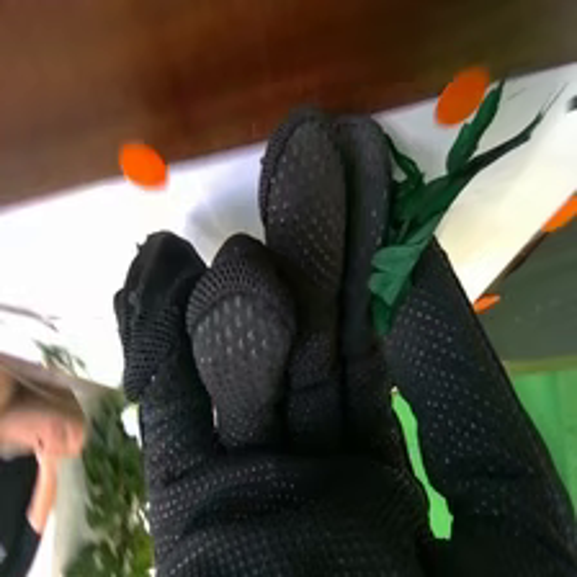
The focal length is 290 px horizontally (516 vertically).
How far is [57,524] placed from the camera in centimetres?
252.7

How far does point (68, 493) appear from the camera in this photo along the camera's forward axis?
102.55 inches

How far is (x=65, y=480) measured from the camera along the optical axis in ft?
8.61

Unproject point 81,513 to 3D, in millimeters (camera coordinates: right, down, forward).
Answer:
(-1897, 1154, 2600)

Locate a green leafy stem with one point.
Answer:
(403,258)

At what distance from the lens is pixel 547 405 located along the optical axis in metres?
1.18

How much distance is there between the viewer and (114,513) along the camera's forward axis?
8.745 feet

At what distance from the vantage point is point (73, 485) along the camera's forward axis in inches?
103.52

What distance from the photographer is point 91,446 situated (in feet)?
8.97

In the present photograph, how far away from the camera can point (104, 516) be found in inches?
104.02
